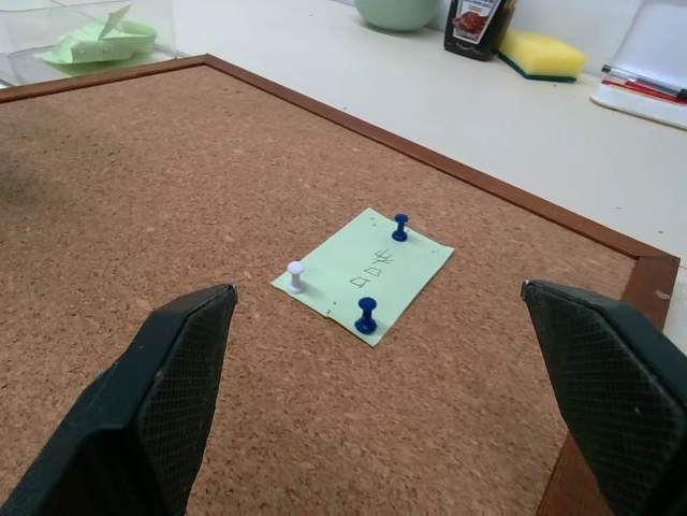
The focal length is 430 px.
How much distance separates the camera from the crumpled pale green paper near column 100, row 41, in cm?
around 34.4 centimetres
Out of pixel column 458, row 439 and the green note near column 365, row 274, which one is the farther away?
the green note near column 365, row 274
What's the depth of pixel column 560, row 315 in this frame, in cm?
around 8.4 centimetres
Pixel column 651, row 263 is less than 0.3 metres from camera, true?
yes
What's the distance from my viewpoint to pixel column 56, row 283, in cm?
around 16.0 centimetres
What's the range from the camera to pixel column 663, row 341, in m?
around 0.067 metres
